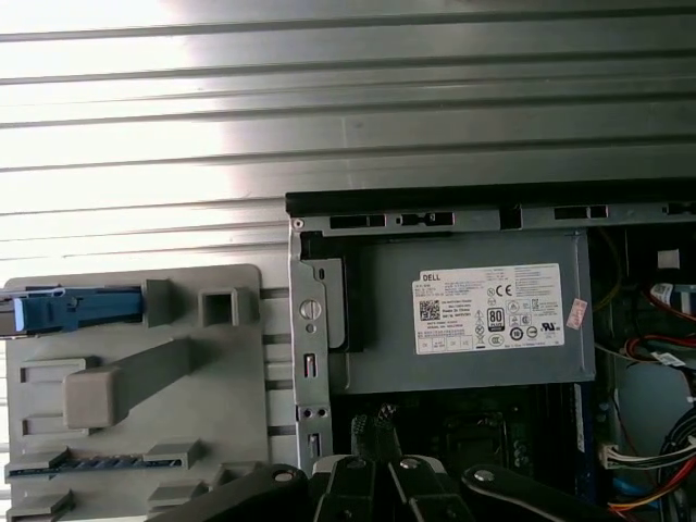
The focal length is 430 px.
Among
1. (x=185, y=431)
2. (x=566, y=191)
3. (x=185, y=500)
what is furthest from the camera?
(x=185, y=431)

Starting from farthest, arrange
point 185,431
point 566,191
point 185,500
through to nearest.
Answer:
point 185,431
point 185,500
point 566,191

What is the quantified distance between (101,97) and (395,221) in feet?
1.040

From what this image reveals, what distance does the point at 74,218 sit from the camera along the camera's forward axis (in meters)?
0.371

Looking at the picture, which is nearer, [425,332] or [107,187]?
[425,332]

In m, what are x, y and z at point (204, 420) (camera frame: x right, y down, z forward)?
(-0.121, 0.131, 0.362)

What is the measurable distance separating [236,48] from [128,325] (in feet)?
0.847

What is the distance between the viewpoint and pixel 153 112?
0.375 meters

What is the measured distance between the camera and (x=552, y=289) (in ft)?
0.722

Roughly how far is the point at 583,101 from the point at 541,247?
9.44 inches

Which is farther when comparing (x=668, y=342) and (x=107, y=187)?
(x=107, y=187)

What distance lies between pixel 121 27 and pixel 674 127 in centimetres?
50.2

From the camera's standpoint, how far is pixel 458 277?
8.63 inches

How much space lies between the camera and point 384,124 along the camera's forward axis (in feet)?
1.240

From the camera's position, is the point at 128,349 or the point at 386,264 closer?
the point at 386,264

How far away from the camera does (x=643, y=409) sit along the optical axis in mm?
362

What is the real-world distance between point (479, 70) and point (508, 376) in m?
0.284

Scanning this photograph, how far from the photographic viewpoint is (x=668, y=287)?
30.2 cm

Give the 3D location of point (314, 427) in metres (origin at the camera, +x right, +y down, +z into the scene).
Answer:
(-0.016, 0.076, 0.202)

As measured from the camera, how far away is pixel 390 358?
0.217 meters

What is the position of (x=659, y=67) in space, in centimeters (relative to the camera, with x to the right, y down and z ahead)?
(28.2, -17.9, 38.5)

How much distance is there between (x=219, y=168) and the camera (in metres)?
0.374

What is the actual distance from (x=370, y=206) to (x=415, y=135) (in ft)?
0.648
